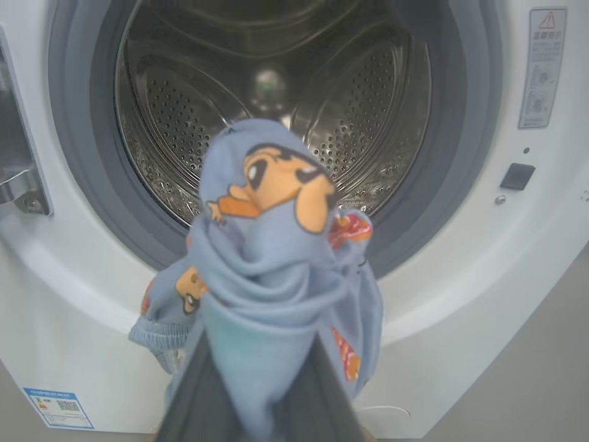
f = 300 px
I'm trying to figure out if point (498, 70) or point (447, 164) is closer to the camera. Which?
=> Looking at point (498, 70) and point (447, 164), the camera sits closer to point (498, 70).
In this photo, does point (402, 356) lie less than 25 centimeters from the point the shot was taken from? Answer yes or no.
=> No
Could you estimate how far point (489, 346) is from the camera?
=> From the viewpoint of this photo, point (489, 346) is 35.3 centimeters away.
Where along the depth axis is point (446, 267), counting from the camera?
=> In camera coordinates, point (446, 267) has a depth of 30.0 centimeters.
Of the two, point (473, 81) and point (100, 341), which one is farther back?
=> Comparing how far point (473, 81) and point (100, 341) are from the camera, the farther is point (100, 341).
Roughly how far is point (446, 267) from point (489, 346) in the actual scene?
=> The estimated distance from point (489, 346) to point (446, 267) is 13.2 centimeters.
